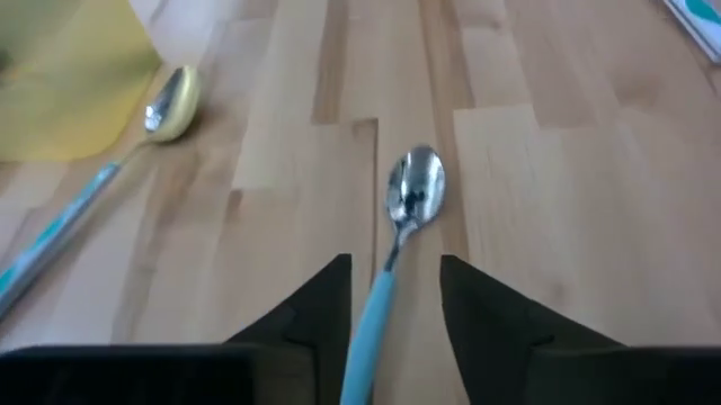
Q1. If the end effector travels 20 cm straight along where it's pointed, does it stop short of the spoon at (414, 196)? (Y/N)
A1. N.

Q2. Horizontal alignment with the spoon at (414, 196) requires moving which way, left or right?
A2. Right.

